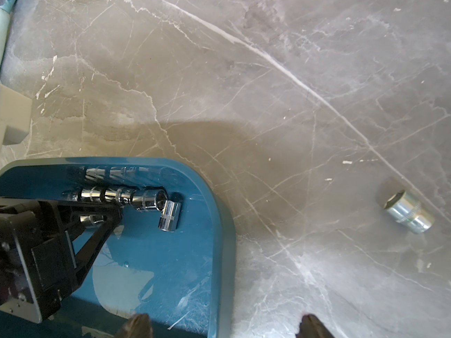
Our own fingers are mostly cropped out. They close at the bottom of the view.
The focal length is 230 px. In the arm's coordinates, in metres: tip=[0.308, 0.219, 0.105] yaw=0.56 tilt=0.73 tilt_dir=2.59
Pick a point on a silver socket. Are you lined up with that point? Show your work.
Silver socket: pixel (403, 206)
Spot straight below the gripper: (263, 283)
Gap right in the image ≈ 0.093 m
Gap up in the image ≈ 0.053 m
Image right, in the arm's axes = (cos(yaw), sin(yaw)) = (cos(0.56), sin(0.56)) = (0.847, 0.531)
Image up, in the arm's axes = (-sin(yaw), cos(yaw)) = (-0.531, 0.847)
Move = gap right × image right + gap up × image up = 0.093 × (0.847, 0.531) + 0.053 × (-0.531, 0.847) = (0.051, 0.094) m
Target = tip + move = (0.308, 0.219) + (0.051, 0.094) = (0.359, 0.313) m
Distance to move = √(0.051² + 0.094²) = 0.107 m
Lined up (within 0.02 m)? 0.107 ≥ 0.02, so no
